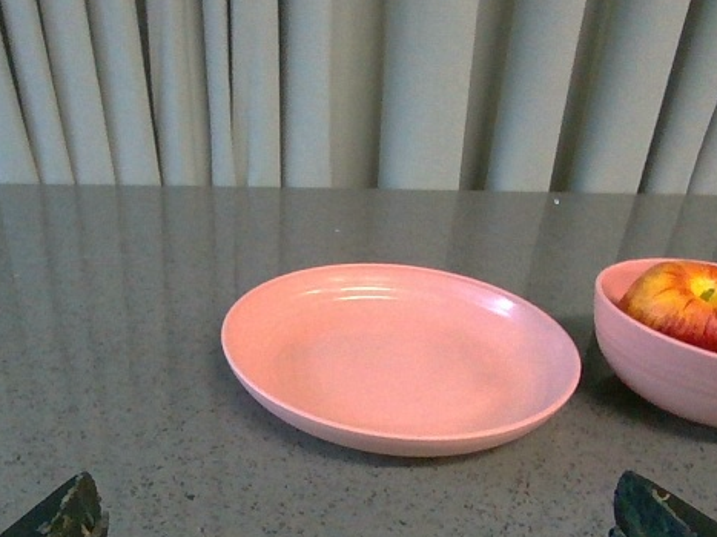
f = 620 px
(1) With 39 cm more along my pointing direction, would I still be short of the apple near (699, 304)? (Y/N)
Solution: N.
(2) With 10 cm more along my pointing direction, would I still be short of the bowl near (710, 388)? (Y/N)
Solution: Y.
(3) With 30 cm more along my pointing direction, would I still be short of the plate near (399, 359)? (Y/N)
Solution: N.
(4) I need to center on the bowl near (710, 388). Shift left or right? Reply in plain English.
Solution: Relative to my fingers, the bowl near (710, 388) is on my right.
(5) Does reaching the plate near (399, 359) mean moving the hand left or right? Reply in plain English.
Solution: With the gripper as reference, the plate near (399, 359) sits to the right.
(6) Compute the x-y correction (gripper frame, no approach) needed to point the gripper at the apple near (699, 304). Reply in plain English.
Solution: The alignment correction needed for the apple near (699, 304) in the end effector's frame is 0.197 m right and 0.063 m down.
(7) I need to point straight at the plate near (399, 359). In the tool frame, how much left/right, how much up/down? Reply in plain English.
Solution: The in-plane displacement from the gripper axis to the plate near (399, 359) amounts to 0.056 m right and 0.115 m down.
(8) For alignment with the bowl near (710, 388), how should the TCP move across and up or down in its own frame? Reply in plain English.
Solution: The sideways and vertical offset from the gripper's axis to the bowl near (710, 388) is 0.184 m right and 0.085 m down.
